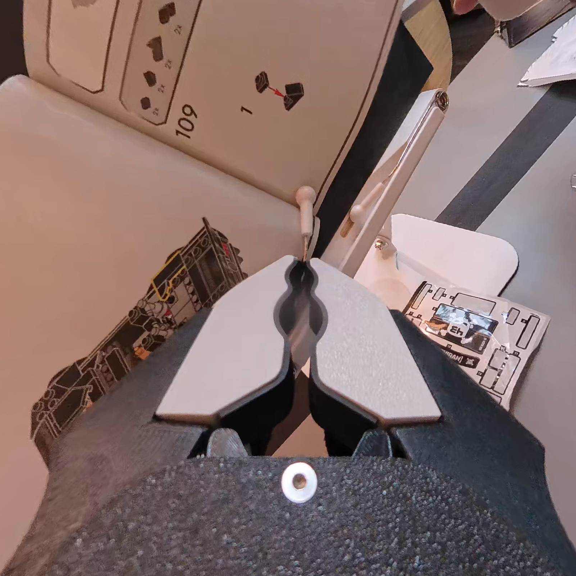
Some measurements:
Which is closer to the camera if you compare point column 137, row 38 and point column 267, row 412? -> Point column 267, row 412
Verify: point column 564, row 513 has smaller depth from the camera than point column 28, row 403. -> No
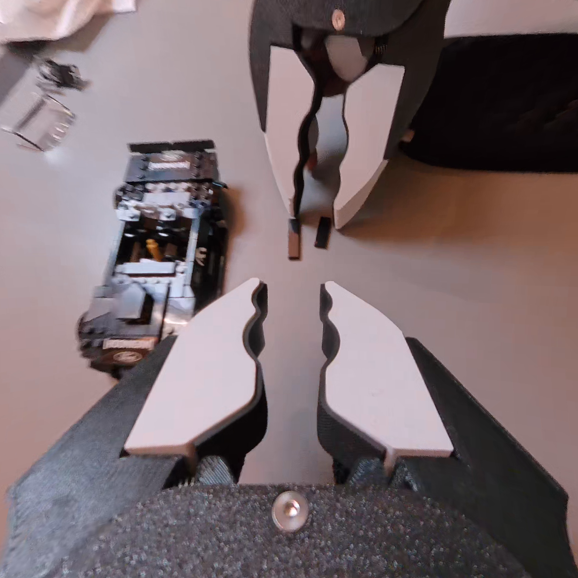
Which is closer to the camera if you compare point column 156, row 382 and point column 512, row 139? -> Point column 156, row 382
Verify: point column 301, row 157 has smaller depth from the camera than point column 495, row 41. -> Yes
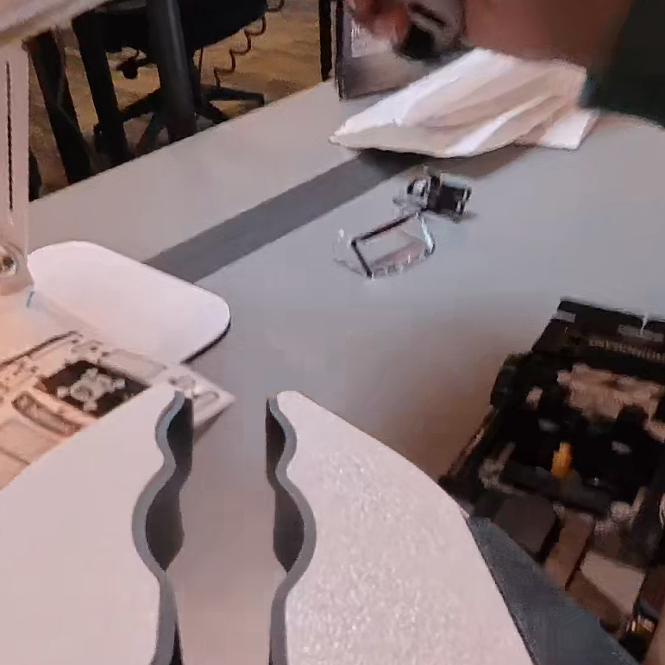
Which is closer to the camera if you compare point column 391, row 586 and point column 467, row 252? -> Point column 391, row 586
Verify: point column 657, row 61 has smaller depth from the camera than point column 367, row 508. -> No
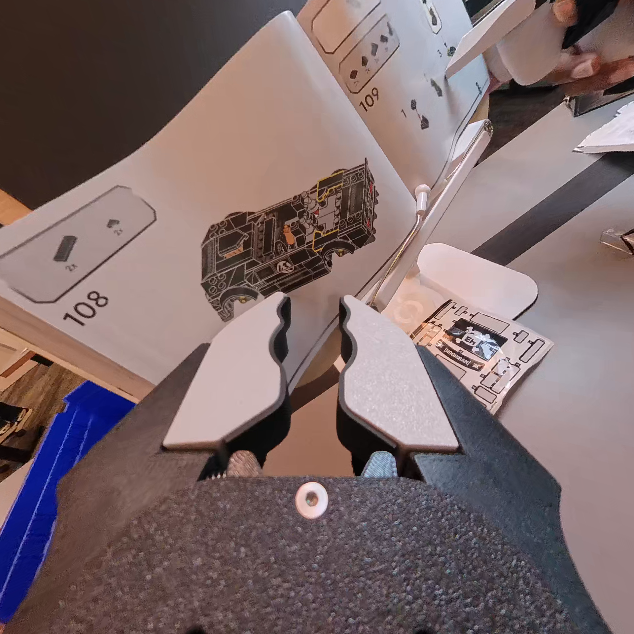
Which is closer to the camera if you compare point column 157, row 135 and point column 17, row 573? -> Point column 157, row 135
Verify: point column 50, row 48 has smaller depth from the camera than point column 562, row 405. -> Yes
